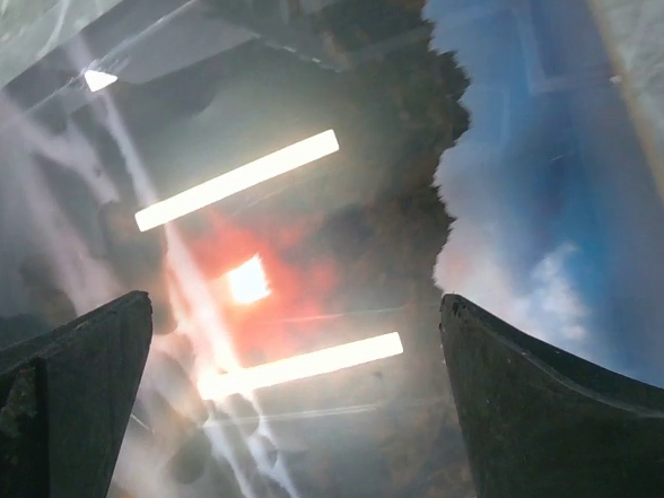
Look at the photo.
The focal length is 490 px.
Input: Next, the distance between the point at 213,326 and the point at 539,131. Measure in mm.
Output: Approx. 181 millimetres.
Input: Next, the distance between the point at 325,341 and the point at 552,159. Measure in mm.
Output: Approx. 131 millimetres.
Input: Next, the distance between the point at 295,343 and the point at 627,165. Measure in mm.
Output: Approx. 165 millimetres.
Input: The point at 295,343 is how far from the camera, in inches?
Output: Approx. 9.7 inches.
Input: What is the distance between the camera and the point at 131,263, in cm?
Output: Approx. 26.2 centimetres.
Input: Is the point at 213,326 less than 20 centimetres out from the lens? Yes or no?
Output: No.
